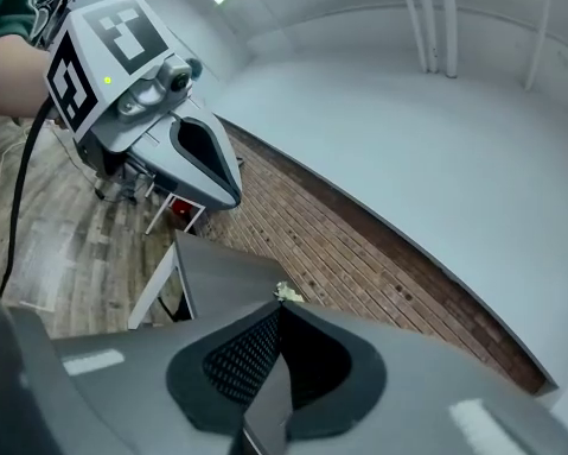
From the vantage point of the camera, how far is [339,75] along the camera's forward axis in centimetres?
142.9

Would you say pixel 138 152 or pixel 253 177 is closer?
pixel 138 152

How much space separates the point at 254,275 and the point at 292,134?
4.133ft

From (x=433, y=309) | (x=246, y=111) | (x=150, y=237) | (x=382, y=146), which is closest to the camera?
(x=433, y=309)

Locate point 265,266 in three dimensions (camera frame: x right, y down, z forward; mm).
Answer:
(-115, 238, 1080)

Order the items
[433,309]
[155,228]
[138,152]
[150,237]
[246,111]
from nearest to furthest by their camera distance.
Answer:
[138,152], [433,309], [150,237], [155,228], [246,111]

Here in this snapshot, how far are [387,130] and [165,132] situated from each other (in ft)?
4.413

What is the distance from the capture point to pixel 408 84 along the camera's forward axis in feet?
3.282

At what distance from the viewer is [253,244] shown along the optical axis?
151.0cm

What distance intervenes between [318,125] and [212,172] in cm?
151.2

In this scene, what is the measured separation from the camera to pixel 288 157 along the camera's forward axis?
1.512 meters

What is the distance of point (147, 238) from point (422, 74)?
9.227 ft

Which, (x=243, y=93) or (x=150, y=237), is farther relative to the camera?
(x=243, y=93)

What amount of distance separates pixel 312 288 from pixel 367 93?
1.593 metres

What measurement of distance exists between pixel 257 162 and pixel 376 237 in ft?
4.598

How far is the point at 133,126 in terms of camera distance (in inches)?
3.64

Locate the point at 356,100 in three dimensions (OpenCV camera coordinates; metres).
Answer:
(0.608, -1.052, 1.235)

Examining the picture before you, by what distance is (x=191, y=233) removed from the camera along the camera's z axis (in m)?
2.015

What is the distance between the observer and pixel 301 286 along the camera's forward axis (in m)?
1.174

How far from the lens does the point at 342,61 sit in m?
1.489

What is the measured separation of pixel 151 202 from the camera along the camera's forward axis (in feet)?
6.215

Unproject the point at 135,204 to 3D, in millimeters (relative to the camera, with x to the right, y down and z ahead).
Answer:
(-1625, -223, 1634)

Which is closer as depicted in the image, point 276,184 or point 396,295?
point 396,295
